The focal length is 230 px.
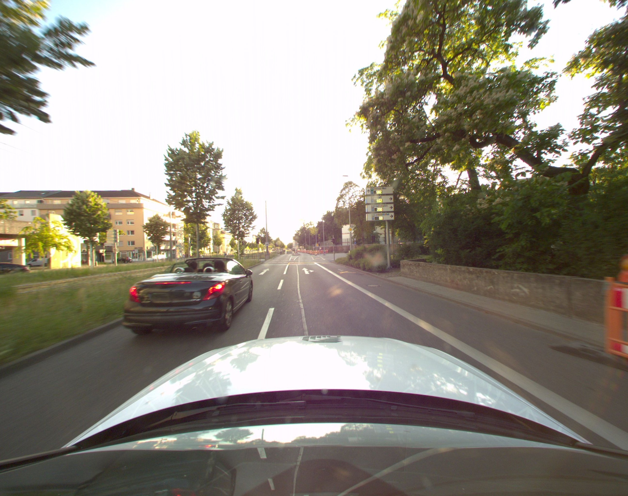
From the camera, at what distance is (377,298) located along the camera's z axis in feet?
23.5

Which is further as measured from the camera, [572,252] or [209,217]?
[209,217]

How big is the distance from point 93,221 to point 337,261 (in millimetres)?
22340

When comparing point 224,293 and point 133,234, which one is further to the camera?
point 133,234

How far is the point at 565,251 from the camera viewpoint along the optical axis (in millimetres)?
6115

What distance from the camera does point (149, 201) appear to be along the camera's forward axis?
222 ft

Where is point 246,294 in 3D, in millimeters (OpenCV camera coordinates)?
(-1928, 1273, 6271)

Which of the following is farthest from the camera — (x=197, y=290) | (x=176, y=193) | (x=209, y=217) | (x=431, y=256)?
(x=209, y=217)

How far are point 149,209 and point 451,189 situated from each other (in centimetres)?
7440

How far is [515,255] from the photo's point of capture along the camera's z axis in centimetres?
802

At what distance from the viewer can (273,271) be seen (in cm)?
1727

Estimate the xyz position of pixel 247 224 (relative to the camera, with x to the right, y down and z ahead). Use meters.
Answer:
(-7.00, -2.13, 23.12)

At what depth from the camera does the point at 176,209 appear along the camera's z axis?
1281 cm

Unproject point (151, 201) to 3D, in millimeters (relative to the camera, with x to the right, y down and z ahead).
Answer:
(-48251, -12987, 67902)

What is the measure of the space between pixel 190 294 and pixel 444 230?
376 inches

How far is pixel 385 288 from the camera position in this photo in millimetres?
9139

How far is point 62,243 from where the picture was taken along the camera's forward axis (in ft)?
102

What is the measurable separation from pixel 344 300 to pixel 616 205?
21.1 feet

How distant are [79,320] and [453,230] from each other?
11.3 metres

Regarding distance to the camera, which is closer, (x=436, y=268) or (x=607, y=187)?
(x=607, y=187)

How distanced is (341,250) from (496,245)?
59.9m

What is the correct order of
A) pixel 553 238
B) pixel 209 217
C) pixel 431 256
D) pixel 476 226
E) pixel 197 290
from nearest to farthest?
1. pixel 197 290
2. pixel 553 238
3. pixel 476 226
4. pixel 431 256
5. pixel 209 217

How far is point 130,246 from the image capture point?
202 ft
